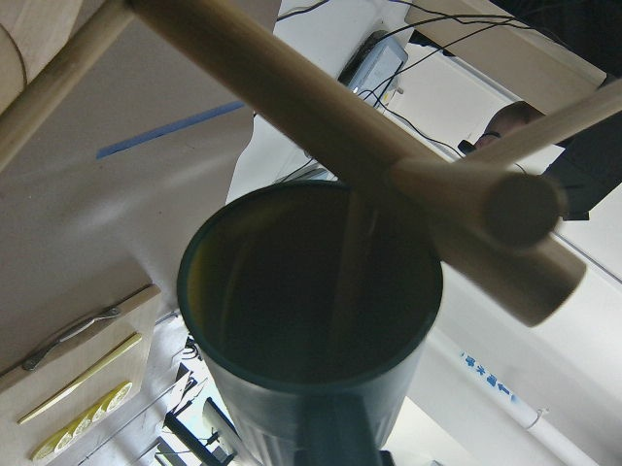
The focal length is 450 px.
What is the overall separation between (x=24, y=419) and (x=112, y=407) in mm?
211

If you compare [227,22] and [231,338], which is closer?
[227,22]

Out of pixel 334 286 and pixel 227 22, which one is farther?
pixel 334 286

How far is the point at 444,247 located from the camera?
0.425 ft

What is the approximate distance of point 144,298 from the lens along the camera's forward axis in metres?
0.600

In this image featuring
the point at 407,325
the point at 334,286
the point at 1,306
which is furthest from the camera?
the point at 1,306

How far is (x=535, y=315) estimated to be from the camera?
0.125 meters

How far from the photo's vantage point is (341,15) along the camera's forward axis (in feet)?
2.451

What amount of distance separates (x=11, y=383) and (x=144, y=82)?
357mm

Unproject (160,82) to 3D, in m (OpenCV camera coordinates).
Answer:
(-0.124, -0.127, 0.373)

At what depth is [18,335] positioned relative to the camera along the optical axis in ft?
1.483

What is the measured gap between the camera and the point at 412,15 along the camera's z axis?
941 mm

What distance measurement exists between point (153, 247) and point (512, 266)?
0.494 metres

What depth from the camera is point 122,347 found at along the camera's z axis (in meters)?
0.627

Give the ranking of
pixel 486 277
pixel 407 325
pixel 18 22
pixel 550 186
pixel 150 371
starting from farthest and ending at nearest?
pixel 150 371, pixel 18 22, pixel 407 325, pixel 486 277, pixel 550 186

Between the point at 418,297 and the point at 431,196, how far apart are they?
3.6 centimetres

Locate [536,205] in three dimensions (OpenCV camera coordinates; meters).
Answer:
(0.050, -0.007, 0.101)

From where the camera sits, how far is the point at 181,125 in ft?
1.425

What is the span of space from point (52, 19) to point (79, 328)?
374 mm

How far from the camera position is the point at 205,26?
0.146 m

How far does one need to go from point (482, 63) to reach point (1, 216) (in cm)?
88.2

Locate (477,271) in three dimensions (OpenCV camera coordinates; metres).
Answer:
(0.047, 0.010, 0.128)

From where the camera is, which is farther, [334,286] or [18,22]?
[18,22]
